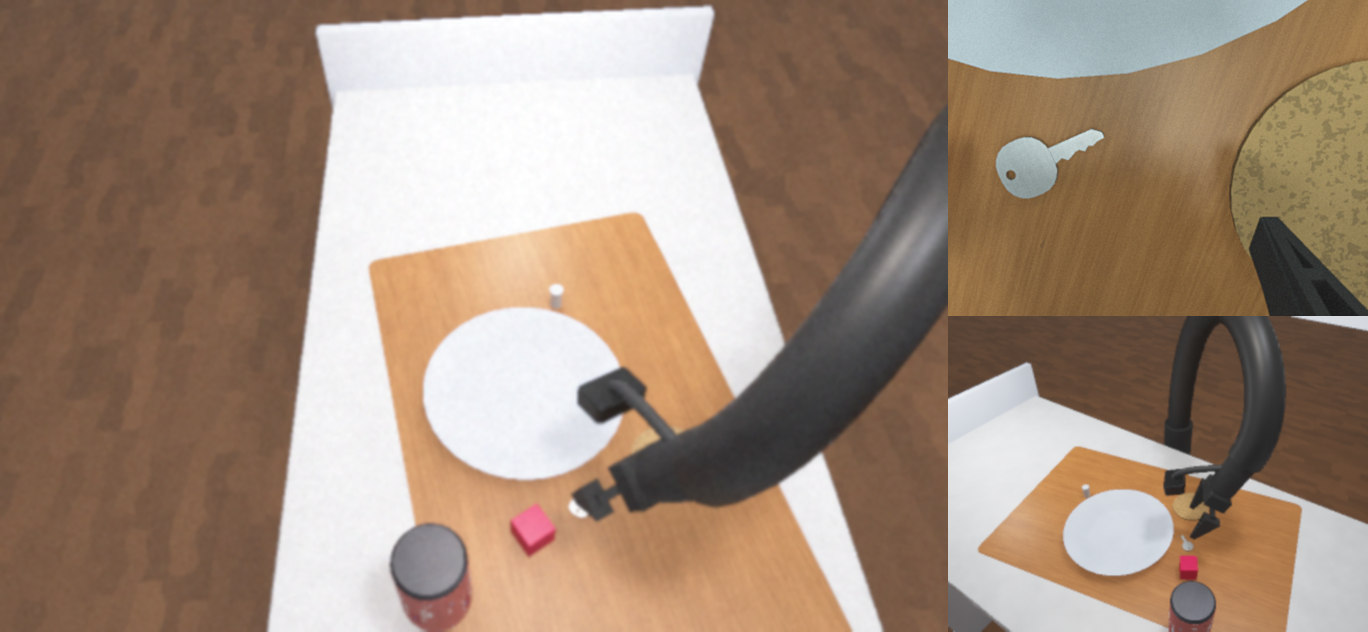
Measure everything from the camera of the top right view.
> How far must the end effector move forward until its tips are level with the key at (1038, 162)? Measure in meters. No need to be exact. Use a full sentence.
The remaining forward travel before the fingers are even with the key at (1038, 162) is 0.05 m.
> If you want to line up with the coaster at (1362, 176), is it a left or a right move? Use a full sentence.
The coaster at (1362, 176) lies to the gripper's right.
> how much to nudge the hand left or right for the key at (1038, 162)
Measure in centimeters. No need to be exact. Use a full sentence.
The left/right gap between the gripper fingers and the key at (1038, 162) measures 2 cm left.
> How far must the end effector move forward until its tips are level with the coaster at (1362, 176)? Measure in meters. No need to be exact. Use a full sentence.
The approach-axis offset between the TCP and the coaster at (1362, 176) is 0.03 m.
